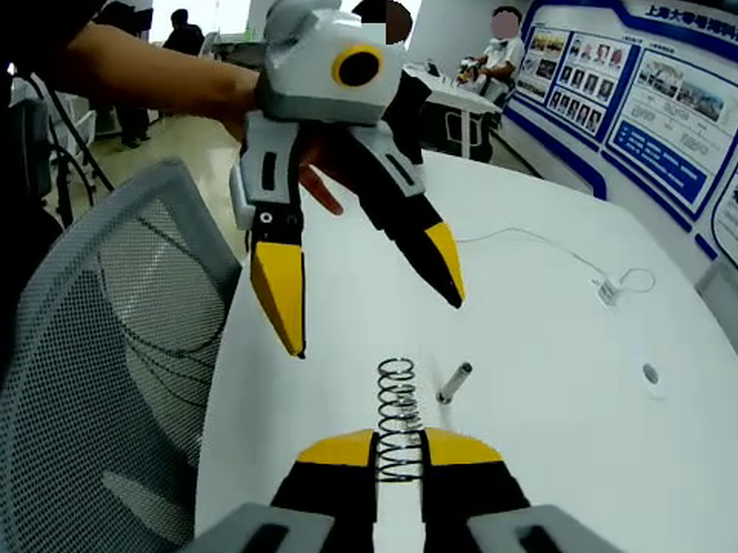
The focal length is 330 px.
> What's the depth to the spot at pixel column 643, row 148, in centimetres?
170.0 cm
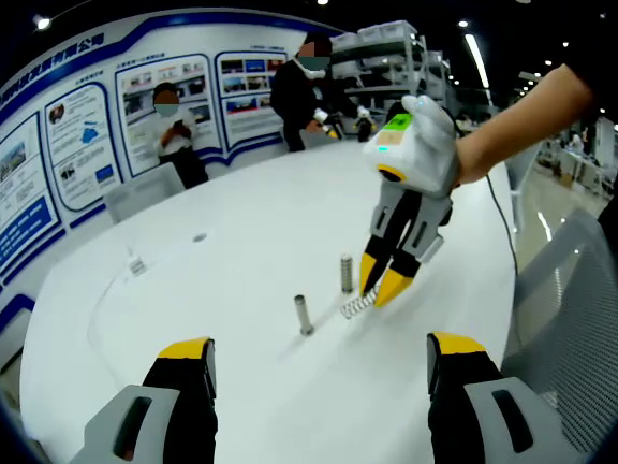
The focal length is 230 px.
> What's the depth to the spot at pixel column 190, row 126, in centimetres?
162.1 cm
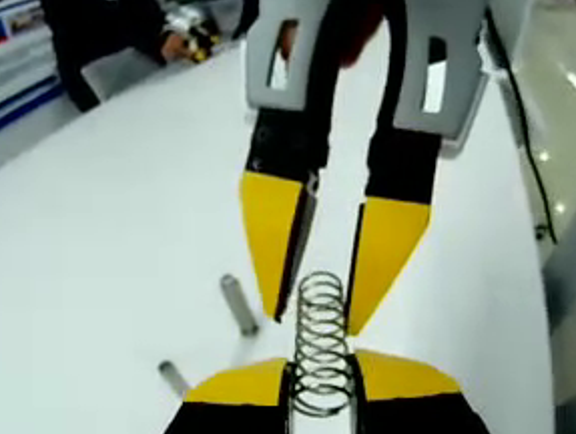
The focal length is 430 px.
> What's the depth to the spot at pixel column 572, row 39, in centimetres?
279.8 cm
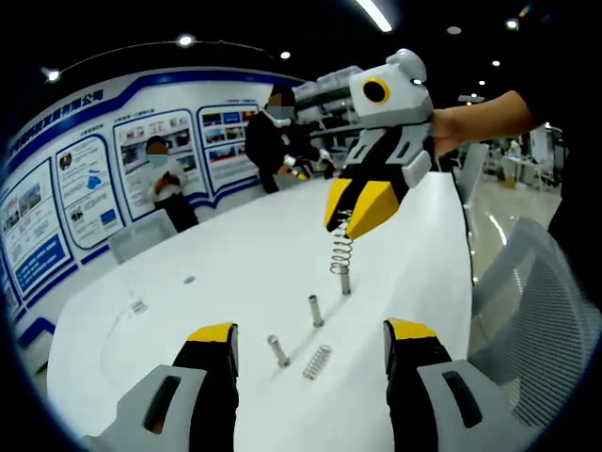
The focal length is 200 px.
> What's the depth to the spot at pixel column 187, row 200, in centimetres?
192.0 cm
